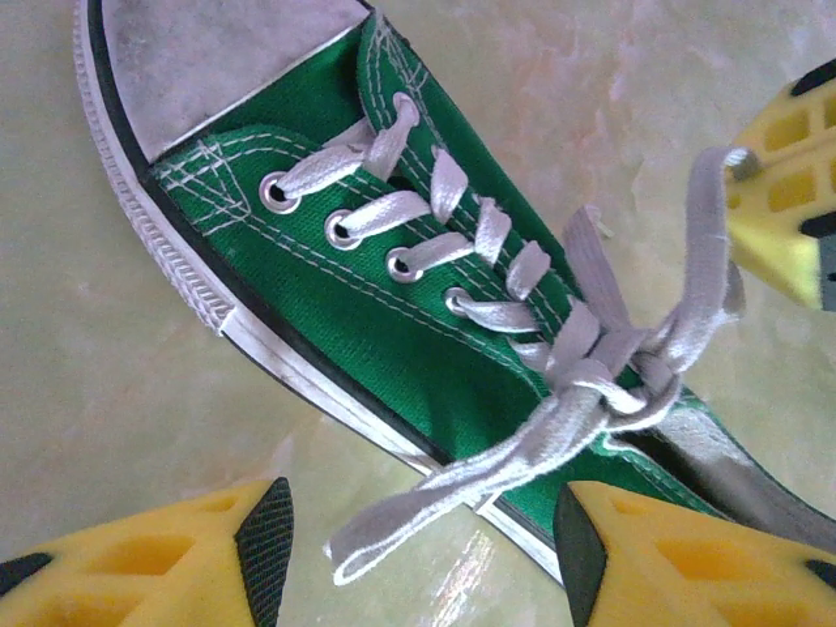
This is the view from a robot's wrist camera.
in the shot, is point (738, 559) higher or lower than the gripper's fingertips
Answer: Lower
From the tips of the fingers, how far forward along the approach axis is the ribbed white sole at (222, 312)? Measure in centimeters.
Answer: Roughly 3.7 cm
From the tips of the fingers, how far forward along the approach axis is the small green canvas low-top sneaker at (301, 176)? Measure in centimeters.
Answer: Roughly 4.8 cm
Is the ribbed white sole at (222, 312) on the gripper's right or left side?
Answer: Left
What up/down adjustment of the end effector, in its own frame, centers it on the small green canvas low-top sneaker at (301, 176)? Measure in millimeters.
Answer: Up 42 mm
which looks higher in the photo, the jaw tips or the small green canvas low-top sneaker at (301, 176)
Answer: The small green canvas low-top sneaker at (301, 176)
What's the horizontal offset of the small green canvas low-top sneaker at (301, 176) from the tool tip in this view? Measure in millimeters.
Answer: Left 29 mm
